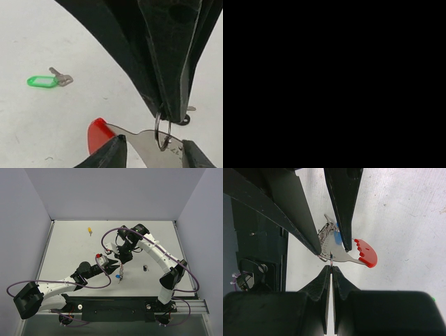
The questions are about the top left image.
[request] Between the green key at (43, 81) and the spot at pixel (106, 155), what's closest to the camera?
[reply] spot at pixel (106, 155)
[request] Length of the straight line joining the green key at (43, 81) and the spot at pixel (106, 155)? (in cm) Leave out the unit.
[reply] 41.7
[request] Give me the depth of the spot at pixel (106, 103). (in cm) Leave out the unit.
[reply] 47.7
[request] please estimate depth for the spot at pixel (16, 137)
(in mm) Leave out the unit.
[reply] 446
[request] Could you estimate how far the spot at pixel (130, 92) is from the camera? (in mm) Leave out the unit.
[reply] 490
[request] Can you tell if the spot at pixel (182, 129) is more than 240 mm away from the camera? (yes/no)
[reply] yes
